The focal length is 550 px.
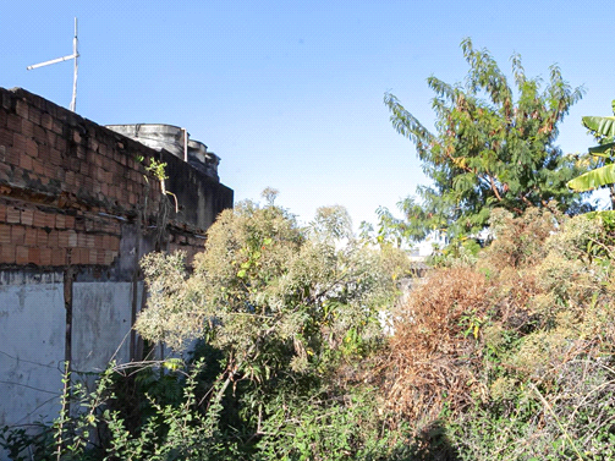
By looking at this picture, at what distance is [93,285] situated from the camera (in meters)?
5.68

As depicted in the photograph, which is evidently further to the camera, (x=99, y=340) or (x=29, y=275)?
(x=99, y=340)

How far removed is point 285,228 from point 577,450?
3192 millimetres

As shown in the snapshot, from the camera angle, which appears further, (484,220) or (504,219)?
(484,220)

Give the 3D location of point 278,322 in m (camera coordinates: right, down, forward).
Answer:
(-0.24, 0.86, 5.21)

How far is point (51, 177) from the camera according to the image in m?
5.20

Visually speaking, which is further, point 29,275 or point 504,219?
point 504,219

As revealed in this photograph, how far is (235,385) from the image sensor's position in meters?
5.70

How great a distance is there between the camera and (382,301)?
5.32m

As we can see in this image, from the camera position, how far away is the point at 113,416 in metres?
4.56

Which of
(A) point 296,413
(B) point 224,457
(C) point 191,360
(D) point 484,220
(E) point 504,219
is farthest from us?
(D) point 484,220

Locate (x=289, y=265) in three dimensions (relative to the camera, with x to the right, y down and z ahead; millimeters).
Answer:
(-137, 336, 5189)

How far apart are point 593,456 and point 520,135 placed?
25.0ft

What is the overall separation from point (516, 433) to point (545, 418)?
0.98ft

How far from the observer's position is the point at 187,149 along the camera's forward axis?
9774 millimetres

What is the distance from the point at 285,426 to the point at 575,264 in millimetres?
3218

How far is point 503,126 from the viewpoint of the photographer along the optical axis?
10.3 m

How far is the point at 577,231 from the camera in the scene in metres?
5.75

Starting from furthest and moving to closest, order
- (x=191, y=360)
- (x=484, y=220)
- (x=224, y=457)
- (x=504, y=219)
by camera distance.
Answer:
(x=484, y=220), (x=504, y=219), (x=191, y=360), (x=224, y=457)

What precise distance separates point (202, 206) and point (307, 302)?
12.2 ft

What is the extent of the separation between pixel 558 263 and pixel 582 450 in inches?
75.9

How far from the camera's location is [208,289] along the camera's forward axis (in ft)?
17.0

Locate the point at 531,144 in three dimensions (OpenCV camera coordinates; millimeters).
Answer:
(4313, -1633, 10143)
